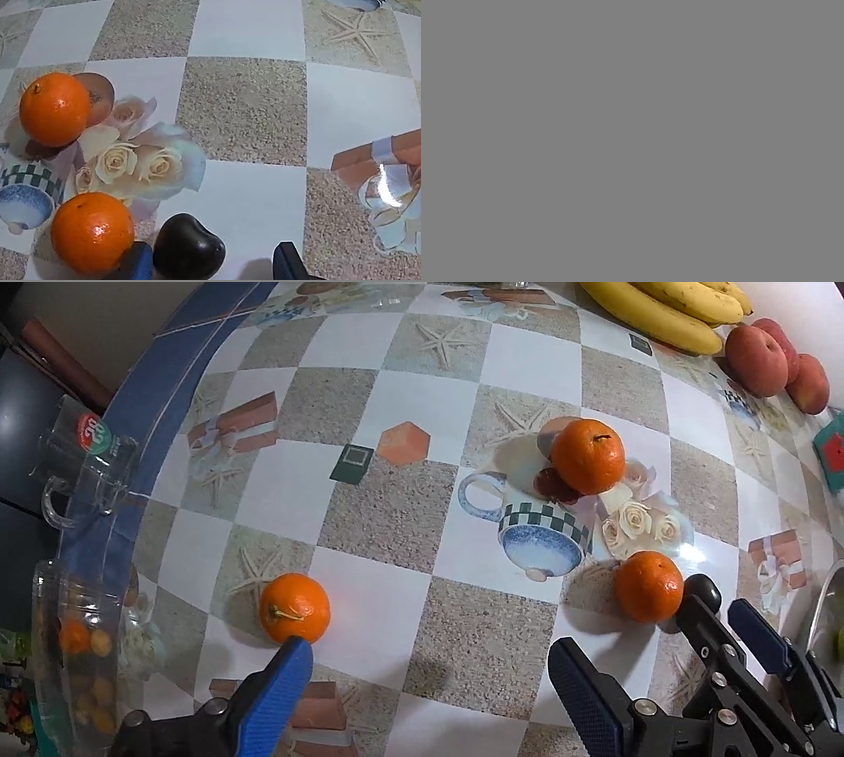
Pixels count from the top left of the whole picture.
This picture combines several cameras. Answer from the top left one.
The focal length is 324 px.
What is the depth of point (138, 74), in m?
0.18
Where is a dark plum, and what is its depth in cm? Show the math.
Pixel: (189, 252)
Endpoints: (160, 228), (209, 277)
Apparent size = sqrt((209 - 160)**2 + (277 - 228)**2) = 69 px
Actual size ~ 2.7 cm
Depth = focal length * actual size / apparent size = 324 * 2.7 / 69 = 12.7 cm
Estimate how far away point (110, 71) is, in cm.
18.2
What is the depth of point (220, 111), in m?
0.16
